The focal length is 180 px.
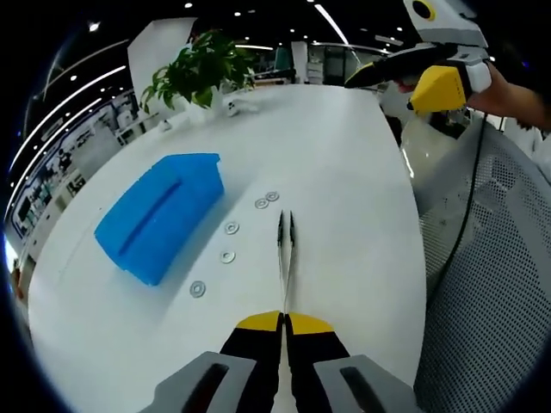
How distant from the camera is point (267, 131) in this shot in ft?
1.24

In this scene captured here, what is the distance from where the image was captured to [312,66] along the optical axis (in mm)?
3788

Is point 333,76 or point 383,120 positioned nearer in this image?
point 383,120

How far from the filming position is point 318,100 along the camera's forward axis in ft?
2.03

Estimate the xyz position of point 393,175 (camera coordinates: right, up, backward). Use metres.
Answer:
(0.168, 0.072, -0.240)

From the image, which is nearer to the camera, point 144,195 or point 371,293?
point 371,293

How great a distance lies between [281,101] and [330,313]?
2.400ft

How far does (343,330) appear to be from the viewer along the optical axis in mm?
116

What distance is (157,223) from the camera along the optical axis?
140 millimetres

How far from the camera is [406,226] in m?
0.17

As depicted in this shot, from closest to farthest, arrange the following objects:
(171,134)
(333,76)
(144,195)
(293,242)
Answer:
(293,242) → (144,195) → (171,134) → (333,76)

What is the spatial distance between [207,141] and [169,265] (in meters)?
0.33

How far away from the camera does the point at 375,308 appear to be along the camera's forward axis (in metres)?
0.12

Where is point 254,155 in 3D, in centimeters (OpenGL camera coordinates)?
(-5.4, 11.5, -29.8)

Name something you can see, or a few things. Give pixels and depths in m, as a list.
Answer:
- washers [230,228]: 0.191 m
- blue container [159,216]: 0.140 m
- metal tweezers [281,237]: 0.176 m

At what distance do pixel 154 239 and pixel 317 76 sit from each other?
19.122 feet

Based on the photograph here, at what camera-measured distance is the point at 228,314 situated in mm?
130

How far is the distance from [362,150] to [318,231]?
211 millimetres
